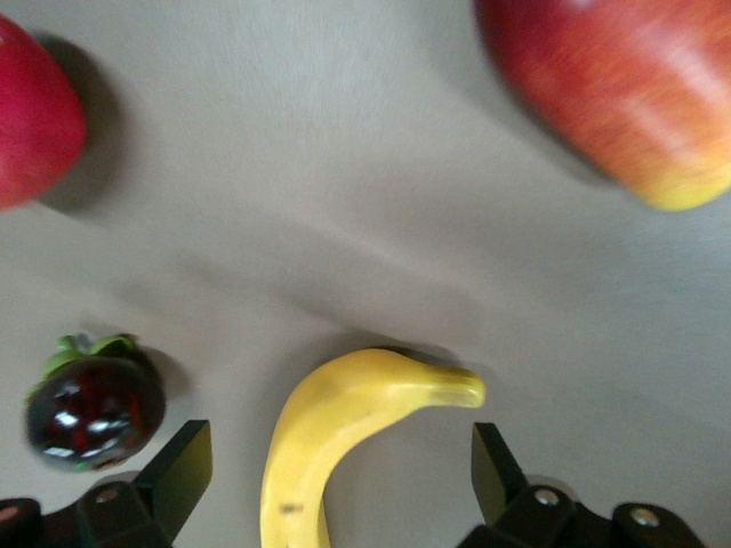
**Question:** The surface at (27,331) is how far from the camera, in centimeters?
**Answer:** 25.1

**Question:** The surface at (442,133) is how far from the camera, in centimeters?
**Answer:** 19.0

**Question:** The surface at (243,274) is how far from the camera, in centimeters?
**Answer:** 22.3

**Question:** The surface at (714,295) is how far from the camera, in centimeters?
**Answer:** 19.6

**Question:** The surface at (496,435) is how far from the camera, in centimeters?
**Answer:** 13.9

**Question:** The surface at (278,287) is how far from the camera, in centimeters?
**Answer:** 22.3

